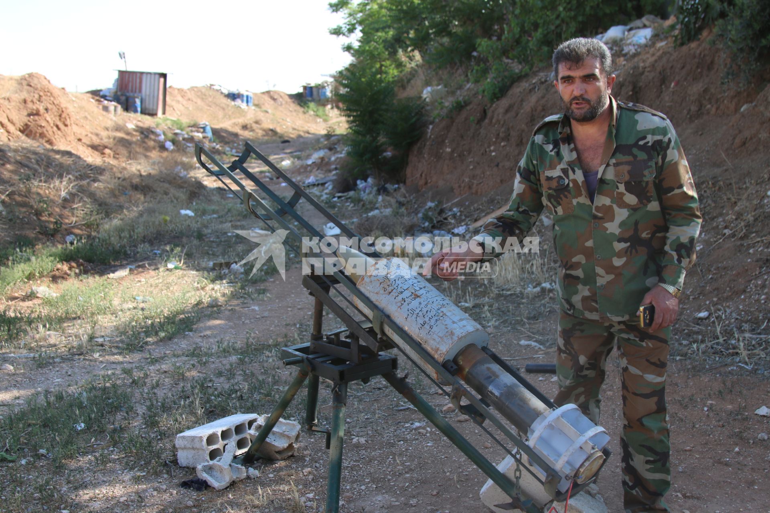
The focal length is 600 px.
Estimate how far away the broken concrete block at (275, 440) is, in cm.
312.1
